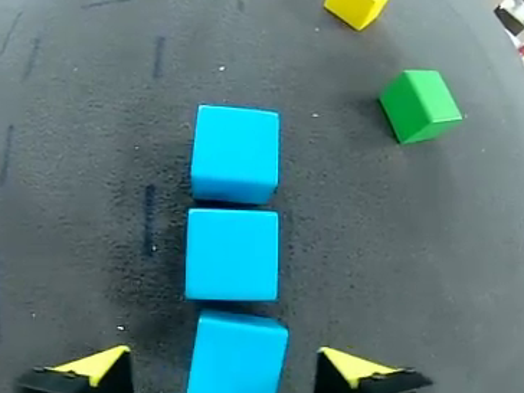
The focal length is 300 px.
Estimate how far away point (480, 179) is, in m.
0.140
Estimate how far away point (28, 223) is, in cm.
12.4
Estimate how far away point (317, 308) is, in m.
0.126
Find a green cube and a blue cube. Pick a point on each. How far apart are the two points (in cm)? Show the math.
Green cube: at (418, 102), depth: about 11.2 cm
Blue cube: at (235, 146), depth: about 10.2 cm
Difference in the image plane: about 9.5 cm
Depth difference = 11.2 - 10.2 = 1.0 cm
Total distance = sqrt(difference in the image plane^2 + depth difference^2) = sqrt(9.5^2 + 1.0^2) = 9.6 cm
